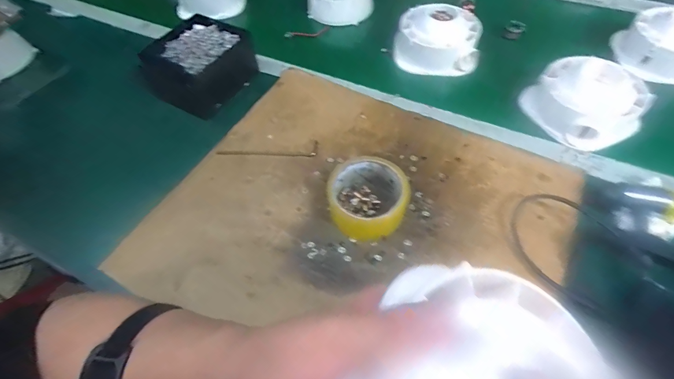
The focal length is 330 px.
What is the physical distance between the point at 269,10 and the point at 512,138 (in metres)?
0.63

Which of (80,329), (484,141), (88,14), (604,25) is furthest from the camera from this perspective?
(88,14)

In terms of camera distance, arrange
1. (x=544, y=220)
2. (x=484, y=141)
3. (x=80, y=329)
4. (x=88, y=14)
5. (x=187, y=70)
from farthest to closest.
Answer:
(x=88, y=14) > (x=187, y=70) > (x=484, y=141) > (x=544, y=220) > (x=80, y=329)

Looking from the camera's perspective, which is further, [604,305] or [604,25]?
[604,25]

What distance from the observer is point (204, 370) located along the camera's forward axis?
0.18 meters

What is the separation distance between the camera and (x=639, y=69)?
1.759ft

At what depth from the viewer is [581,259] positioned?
1.166 ft

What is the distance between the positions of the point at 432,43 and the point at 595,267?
382mm

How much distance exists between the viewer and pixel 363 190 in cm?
41.4

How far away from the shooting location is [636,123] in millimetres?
442

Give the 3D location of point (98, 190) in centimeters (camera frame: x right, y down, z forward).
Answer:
(-46.5, 0.3, 64.5)

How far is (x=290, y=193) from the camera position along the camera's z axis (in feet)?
1.40

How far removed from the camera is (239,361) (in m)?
0.18

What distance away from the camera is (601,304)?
0.32 m

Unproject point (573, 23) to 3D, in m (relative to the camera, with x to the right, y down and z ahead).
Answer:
(0.478, -0.335, 0.669)

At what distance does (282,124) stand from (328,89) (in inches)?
3.46

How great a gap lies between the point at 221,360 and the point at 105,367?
0.307 feet

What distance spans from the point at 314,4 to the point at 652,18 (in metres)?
0.57

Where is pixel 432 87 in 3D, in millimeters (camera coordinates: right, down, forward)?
(225, -241, 781)

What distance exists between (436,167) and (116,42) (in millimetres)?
751

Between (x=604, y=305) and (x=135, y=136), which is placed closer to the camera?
(x=604, y=305)

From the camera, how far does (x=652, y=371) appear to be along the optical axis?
0.27 m

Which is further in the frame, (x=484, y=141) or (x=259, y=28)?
(x=259, y=28)
